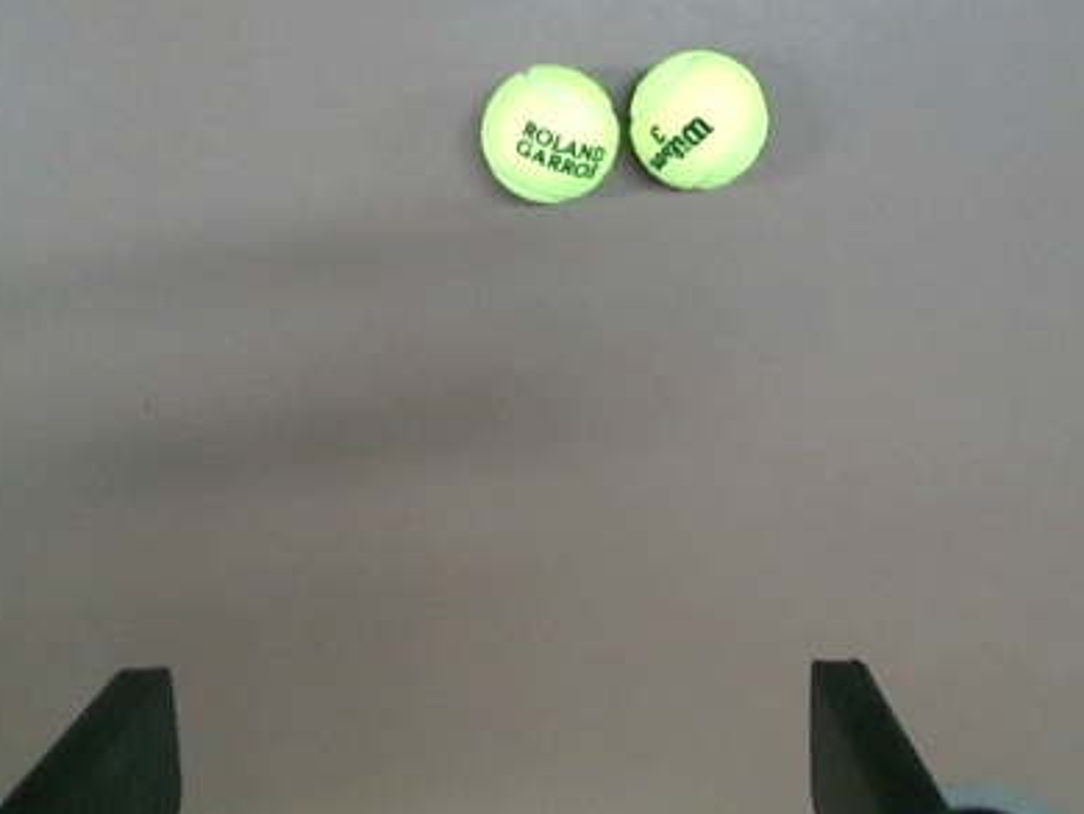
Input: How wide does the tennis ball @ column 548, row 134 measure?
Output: 6.5 cm
